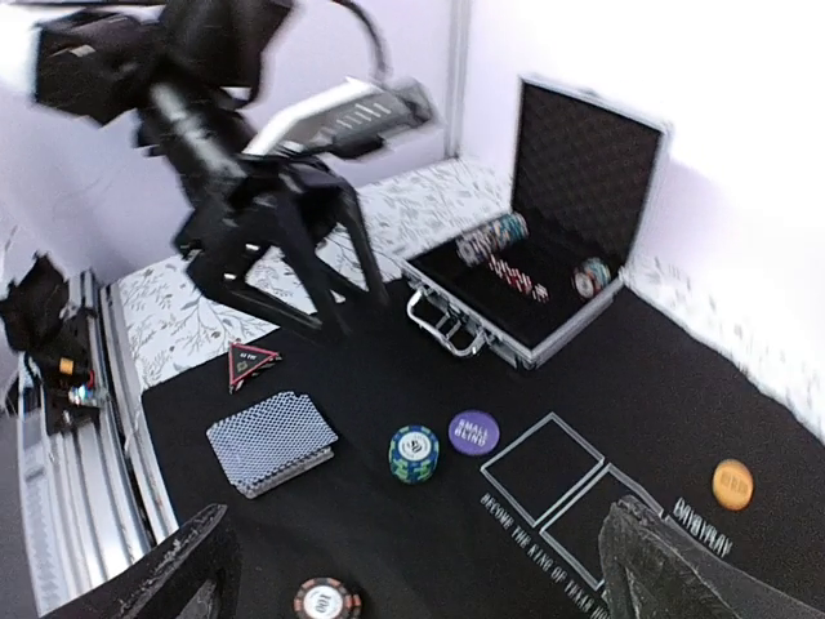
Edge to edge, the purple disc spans 47mm.
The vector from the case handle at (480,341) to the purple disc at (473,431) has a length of 103mm.
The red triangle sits 436mm from the camera.
